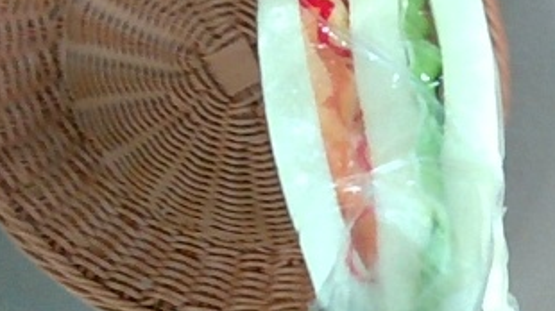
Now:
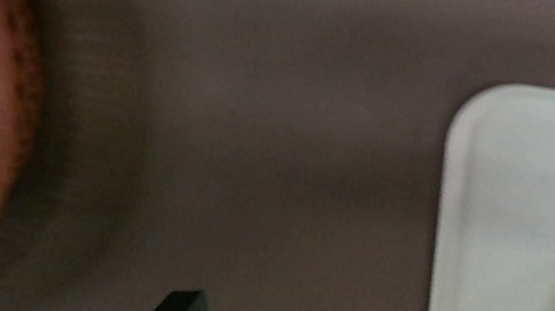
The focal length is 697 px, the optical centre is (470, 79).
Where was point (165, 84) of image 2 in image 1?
out of view
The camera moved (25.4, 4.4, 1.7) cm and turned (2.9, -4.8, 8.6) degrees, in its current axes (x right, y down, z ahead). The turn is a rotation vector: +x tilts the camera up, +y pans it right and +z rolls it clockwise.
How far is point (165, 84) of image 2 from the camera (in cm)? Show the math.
Match in image 1: out of view, so can't triangulate
Depth: about 36.2 cm
